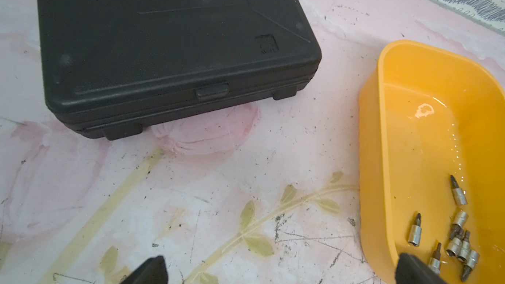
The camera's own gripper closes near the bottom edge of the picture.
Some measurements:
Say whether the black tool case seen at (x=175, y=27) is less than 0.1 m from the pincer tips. No
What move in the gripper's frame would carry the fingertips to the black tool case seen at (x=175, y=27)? 0.091 m to the left, 0.068 m up and 0.165 m forward
